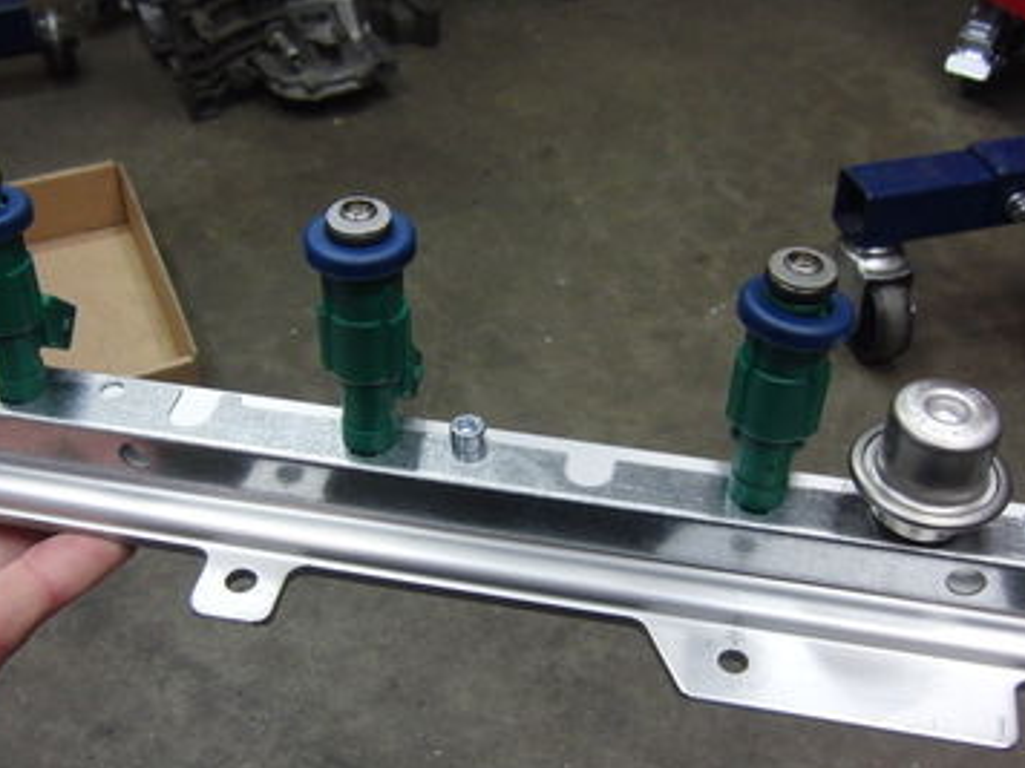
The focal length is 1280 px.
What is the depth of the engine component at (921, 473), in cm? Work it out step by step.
Endpoints: (932, 379), (932, 545)
Real size ≈ 3.6 cm
Size in pixels = 545 − 379 = 166 px
Depth = focal length × real size ÷ size in pixels = 1280 × 3.6 ÷ 166 = 27.8 cm
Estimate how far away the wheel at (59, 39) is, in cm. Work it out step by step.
Endpoints: (48, 7), (68, 80)
Real size ≈ 8.3 cm
Size in pixels = √((68 − 48)² + (80 − 7)²) = 76 px
Depth = focal length × real size ÷ size in pixels = 1280 × 8.3 ÷ 76 = 139.8 cm
